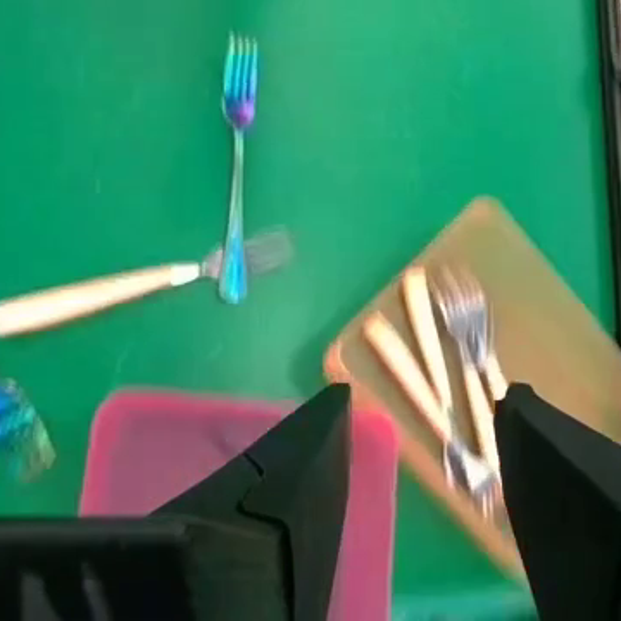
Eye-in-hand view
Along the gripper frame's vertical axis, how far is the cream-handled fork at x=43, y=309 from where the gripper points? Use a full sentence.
The gripper's vertical error to the cream-handled fork at x=43, y=309, expressed in its own frame, is 70 millimeters down.
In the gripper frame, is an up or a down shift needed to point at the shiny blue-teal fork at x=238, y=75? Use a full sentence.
In the gripper's frame, the vertical direction toward the shiny blue-teal fork at x=238, y=75 is up.
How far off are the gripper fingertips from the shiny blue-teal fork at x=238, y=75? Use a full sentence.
The shiny blue-teal fork at x=238, y=75 sits 425 millimeters from the gripper's fingertips.
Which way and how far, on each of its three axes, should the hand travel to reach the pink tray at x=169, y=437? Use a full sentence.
My fingers reach the pink tray once I move 149 millimeters left, 159 millimeters down and 233 millimeters forward.
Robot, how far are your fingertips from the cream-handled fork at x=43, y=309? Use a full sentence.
The cream-handled fork at x=43, y=309 lies roughly 341 millimeters from the fingertips.
